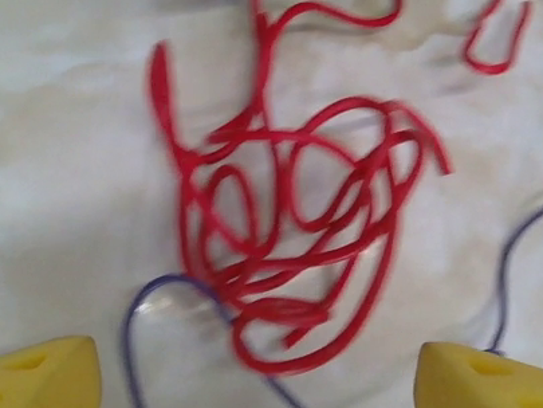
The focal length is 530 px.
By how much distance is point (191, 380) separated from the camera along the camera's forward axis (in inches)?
4.69

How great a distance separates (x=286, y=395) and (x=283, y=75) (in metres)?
0.082

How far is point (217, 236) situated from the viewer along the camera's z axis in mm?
128

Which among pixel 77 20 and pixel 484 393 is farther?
pixel 77 20

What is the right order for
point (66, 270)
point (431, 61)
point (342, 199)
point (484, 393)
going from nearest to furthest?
1. point (484, 393)
2. point (66, 270)
3. point (342, 199)
4. point (431, 61)

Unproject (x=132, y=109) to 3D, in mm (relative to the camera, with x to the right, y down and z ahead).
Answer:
(-34, -23, 127)

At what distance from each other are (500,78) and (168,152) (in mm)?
116

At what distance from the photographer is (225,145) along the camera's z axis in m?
0.132

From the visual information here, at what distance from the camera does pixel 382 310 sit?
0.141 meters

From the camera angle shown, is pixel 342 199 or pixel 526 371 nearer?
pixel 526 371

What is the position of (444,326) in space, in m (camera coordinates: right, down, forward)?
(0.047, 0.033, 0.147)

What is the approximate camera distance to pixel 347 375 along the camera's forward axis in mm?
133

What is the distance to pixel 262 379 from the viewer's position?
125mm

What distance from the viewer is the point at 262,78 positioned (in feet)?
0.455

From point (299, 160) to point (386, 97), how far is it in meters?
0.037

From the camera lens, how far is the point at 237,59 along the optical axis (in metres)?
0.141

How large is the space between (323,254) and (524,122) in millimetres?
94
